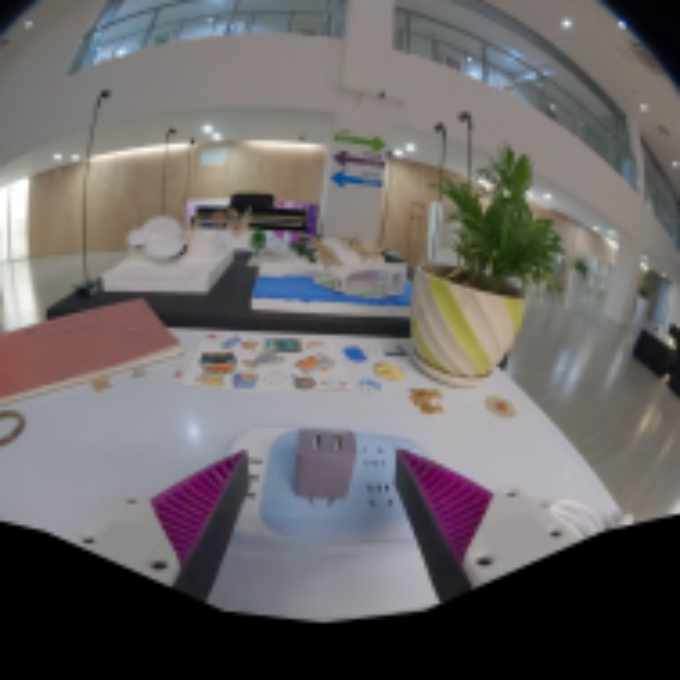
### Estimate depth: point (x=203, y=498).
approximately 10.3 centimeters

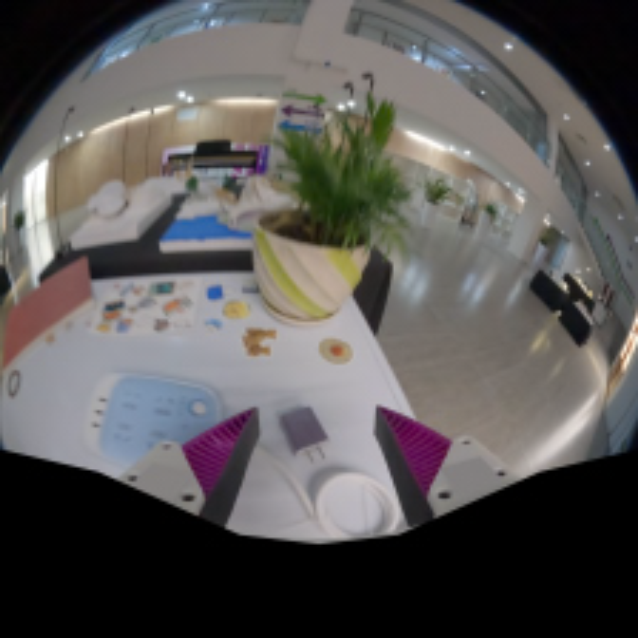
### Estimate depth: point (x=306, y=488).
approximately 21.1 centimeters

